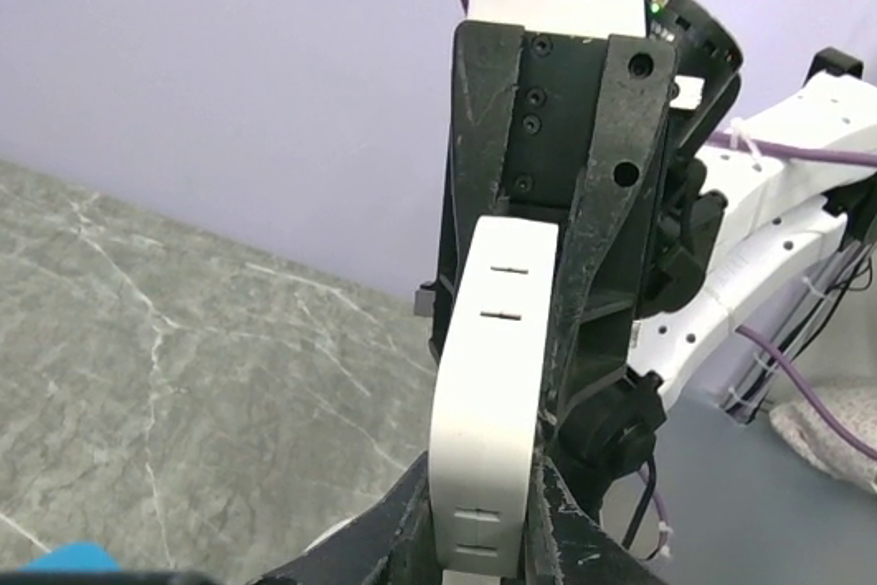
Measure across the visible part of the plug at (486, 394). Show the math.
Actual size ≈ 1.7 cm
Endpoints: (434, 388), (538, 400)
Size in the image = √((538 - 434)² + (400 - 388)²) = 105 px
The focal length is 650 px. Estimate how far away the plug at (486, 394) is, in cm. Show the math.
Distance = focal length · actual size / size in the image = 650 · 1.7 / 105 = 10.5 cm
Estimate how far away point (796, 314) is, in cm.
74.5
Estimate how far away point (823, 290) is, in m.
0.723
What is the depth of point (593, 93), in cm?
19.5
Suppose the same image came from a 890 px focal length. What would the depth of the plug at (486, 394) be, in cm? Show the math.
Distance = focal length · actual size / size in the image = 890 · 1.7 / 105 = 14.4 cm
